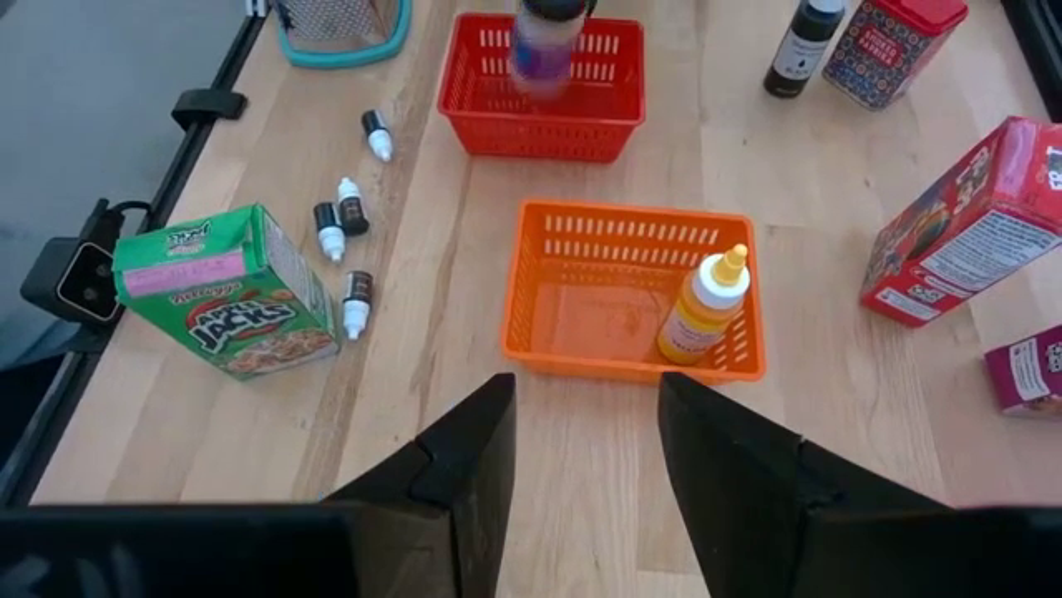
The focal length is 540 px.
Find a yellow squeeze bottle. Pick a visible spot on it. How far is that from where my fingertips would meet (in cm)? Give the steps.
Where the fingertips would meet: at (585, 395), depth ≈ 10.9 cm
Yellow squeeze bottle: at (706, 306), depth ≈ 29.0 cm
Ahead = object depth - fingertip depth = 29.0 - 10.9 = 18.1 cm
Right of the fingertips ≈ 8.3 cm
Down from the fingertips ≈ -1.7 cm
Distance = √(ahead² + right² + down²) = √(18.1² + 8.3² + (-1.7)²) = 20.0 cm
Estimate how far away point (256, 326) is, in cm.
31.1
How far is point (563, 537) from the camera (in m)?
0.319
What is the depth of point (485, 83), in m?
0.475
